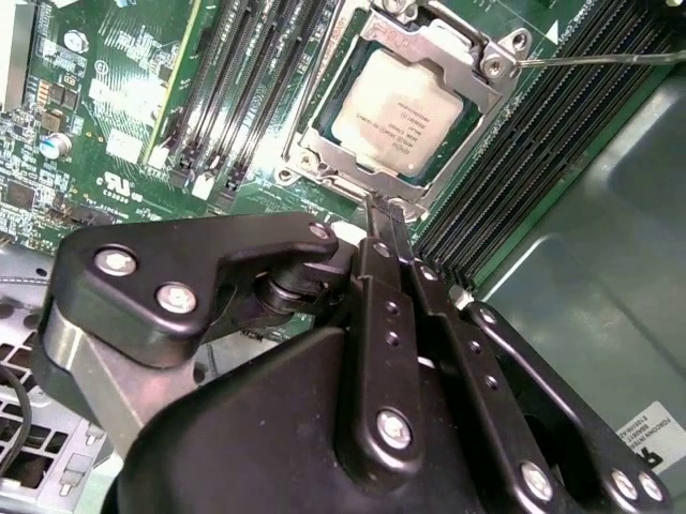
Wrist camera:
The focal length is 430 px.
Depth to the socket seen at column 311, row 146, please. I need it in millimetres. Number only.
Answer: 175
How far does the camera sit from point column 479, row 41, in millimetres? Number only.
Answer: 158
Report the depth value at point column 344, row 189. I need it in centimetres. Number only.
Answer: 18.8
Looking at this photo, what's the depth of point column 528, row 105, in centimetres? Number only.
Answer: 17.4
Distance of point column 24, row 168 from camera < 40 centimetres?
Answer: Yes.
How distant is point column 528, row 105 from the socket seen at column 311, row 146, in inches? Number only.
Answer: 3.6
